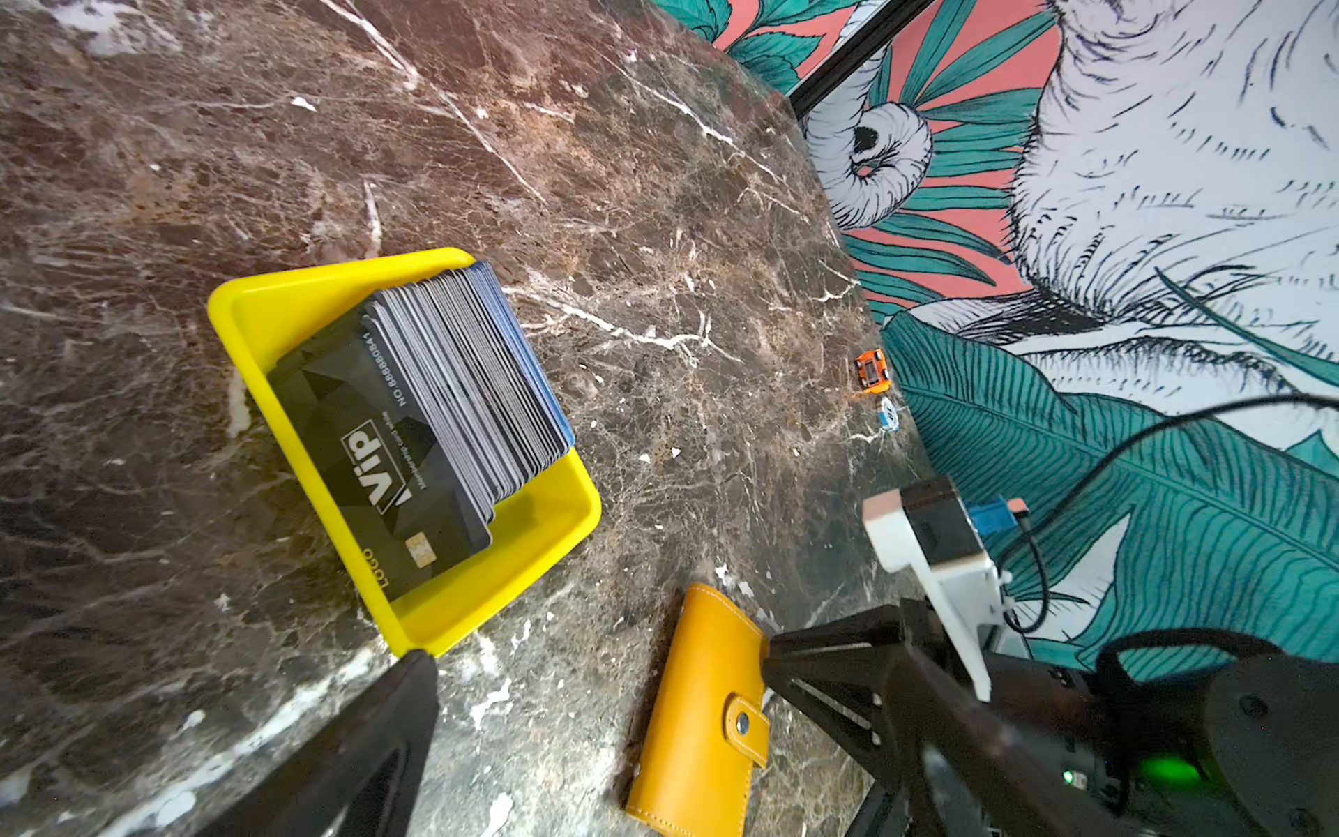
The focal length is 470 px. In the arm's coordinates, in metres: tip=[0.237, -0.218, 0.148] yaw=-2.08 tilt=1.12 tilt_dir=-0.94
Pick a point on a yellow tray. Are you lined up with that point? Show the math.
Yellow tray: pixel (539, 539)
Spot straight below the gripper: (422, 674)
Offset right in the image ≈ 0.027 m
Offset up in the image ≈ 0.048 m
Image right, in the arm's axes = (cos(yaw), sin(yaw)) = (cos(-2.08), sin(-2.08)) = (-0.487, -0.873)
Image up, in the arm's axes = (-sin(yaw), cos(yaw)) = (0.873, -0.487)
Move = offset right × image right + offset up × image up = 0.027 × (-0.487, -0.873) + 0.048 × (0.873, -0.487) = (0.029, -0.047) m
Target = tip + move = (0.237, -0.218) + (0.029, -0.047) = (0.266, -0.265) m
Length of the move = √(0.029² + (-0.047)²) = 0.055 m
Lined up (within 0.02 m)? 0.055 ≥ 0.02, so no
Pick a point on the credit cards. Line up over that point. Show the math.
Credit cards: pixel (434, 405)
Spot straight below the gripper: (422, 674)
Offset right in the image ≈ -0.030 m, ignoring height (the point only appears right of the landing spot because of the viewpoint)
Offset up in the image ≈ 0.082 m
Image right, in the arm's axes = (cos(yaw), sin(yaw)) = (cos(-2.08), sin(-2.08)) = (-0.487, -0.873)
Image up, in the arm's axes = (-sin(yaw), cos(yaw)) = (0.873, -0.487)
Move = offset right × image right + offset up × image up = -0.030 × (-0.487, -0.873) + 0.082 × (0.873, -0.487) = (0.086, -0.014) m
Target = tip + move = (0.237, -0.218) + (0.086, -0.014) = (0.323, -0.232) m
Length of the move = √(0.086² + (-0.014)²) = 0.087 m
Lined up before the move (within 0.02 m)? 0.087 ≥ 0.02, so no
